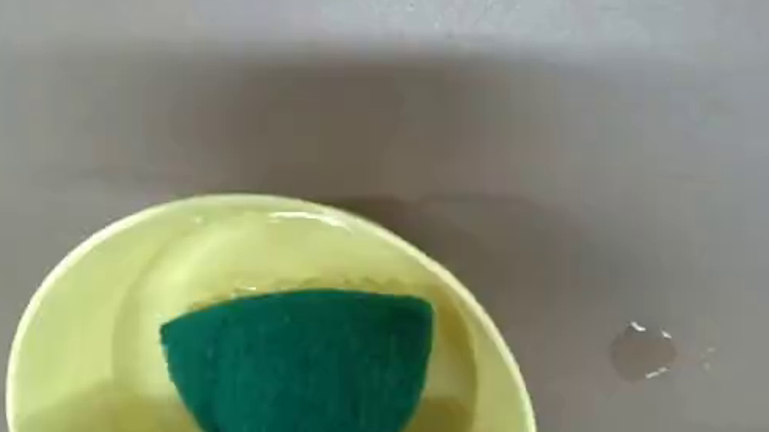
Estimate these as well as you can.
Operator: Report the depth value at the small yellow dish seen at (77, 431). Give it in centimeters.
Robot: It's roughly 15.4 cm from the lens.
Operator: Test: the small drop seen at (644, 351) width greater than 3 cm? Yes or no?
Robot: No
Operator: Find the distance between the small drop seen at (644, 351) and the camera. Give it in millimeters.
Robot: 164 mm.
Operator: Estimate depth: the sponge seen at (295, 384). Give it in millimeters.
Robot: Approximately 129 mm.
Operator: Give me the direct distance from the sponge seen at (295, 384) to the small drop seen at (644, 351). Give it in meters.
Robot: Approximately 0.098 m.
